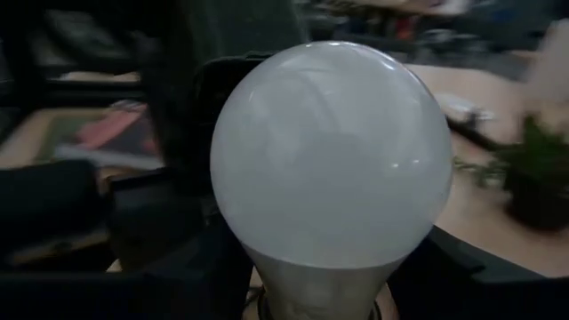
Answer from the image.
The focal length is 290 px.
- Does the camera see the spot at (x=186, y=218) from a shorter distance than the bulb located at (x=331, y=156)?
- Nope.
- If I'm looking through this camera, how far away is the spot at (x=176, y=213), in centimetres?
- Approx. 12 cm.
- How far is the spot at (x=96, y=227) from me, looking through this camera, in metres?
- Approx. 0.10 m.
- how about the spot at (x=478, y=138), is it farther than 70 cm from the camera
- Nope.
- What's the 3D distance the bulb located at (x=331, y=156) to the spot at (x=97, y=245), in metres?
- Approx. 0.10 m.
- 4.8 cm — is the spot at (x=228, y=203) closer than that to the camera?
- Nope.
